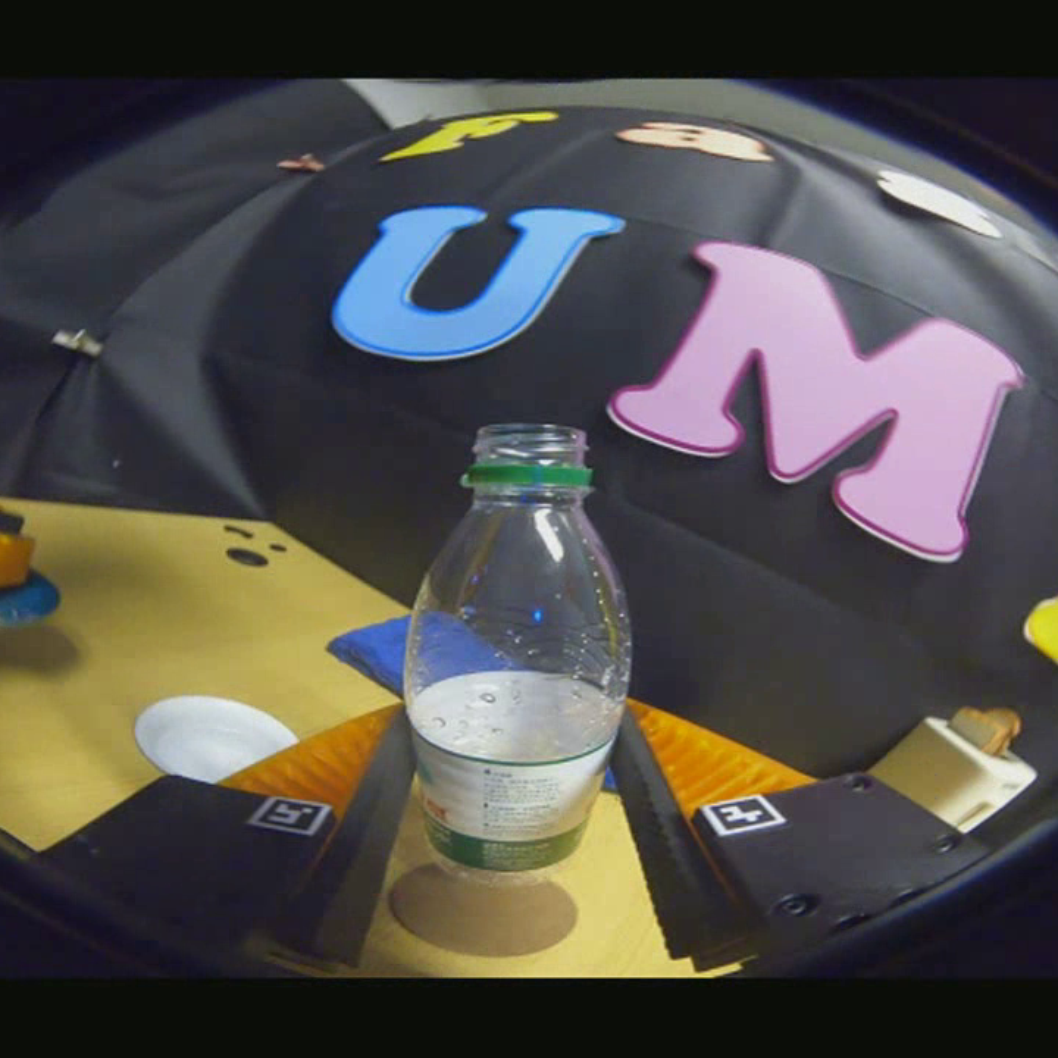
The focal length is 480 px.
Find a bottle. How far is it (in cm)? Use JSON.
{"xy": [515, 688], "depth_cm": 11.2}
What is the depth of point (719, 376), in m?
0.454
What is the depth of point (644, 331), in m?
0.479
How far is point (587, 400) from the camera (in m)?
0.524
